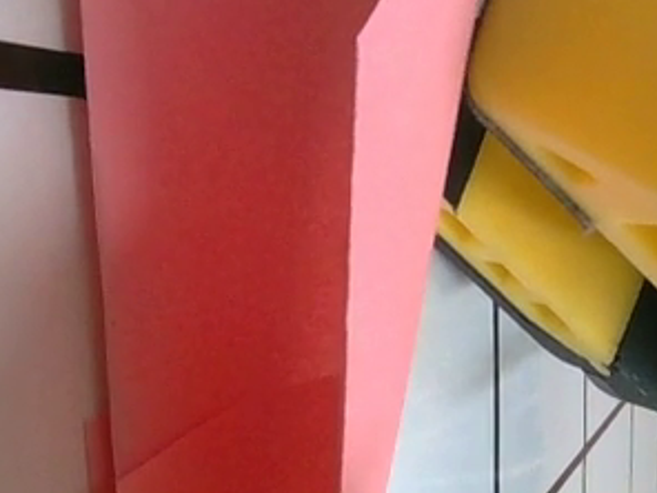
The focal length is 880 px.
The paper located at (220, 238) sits 0.078 metres from the camera.
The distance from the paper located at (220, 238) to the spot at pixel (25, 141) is 0.019 metres.
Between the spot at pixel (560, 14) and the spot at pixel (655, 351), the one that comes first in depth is the spot at pixel (560, 14).
